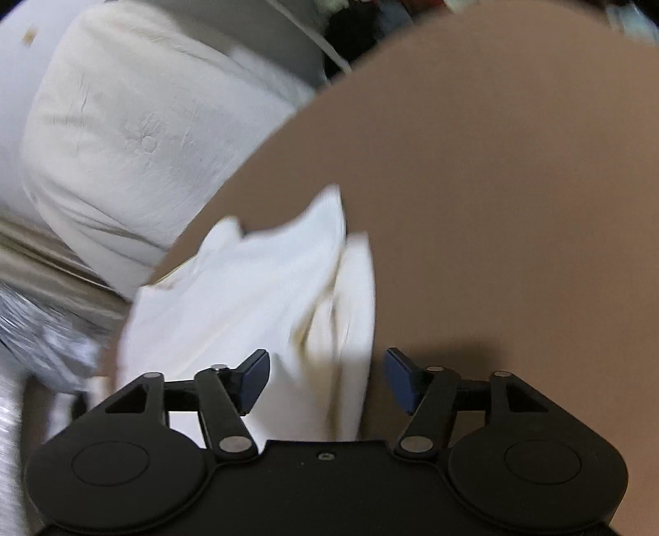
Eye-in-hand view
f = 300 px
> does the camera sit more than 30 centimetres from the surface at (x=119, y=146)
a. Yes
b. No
a. Yes
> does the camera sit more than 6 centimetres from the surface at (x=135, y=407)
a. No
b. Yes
b. Yes
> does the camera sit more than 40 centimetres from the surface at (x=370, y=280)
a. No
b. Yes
a. No
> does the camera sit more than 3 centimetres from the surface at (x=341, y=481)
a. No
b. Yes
b. Yes
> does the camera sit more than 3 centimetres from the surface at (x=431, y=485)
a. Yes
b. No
a. Yes
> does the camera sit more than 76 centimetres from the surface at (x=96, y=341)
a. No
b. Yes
b. Yes
